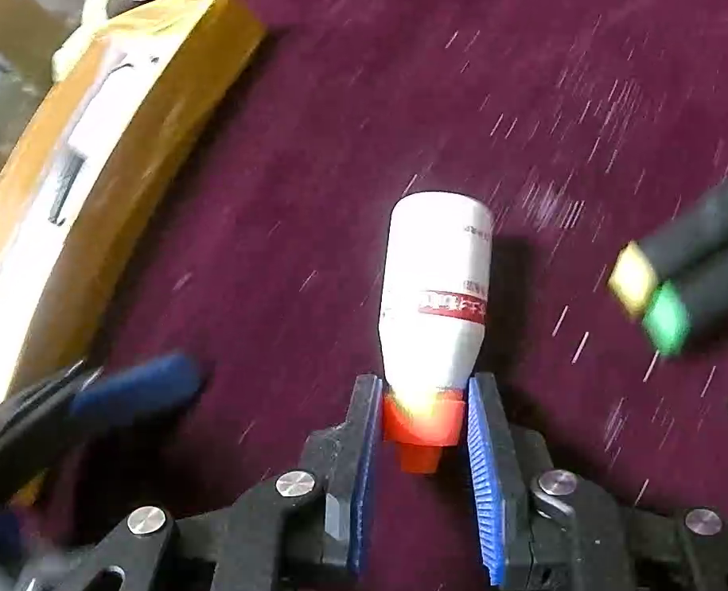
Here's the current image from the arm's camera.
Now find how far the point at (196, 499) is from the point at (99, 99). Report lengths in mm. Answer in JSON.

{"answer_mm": 335}

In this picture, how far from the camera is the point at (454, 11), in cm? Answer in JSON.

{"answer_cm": 19.3}

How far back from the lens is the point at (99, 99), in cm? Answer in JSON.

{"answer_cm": 34.5}

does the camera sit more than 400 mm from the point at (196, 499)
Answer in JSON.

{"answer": false}

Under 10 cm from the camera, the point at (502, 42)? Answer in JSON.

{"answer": false}

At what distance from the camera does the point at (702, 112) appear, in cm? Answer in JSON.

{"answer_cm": 12.1}

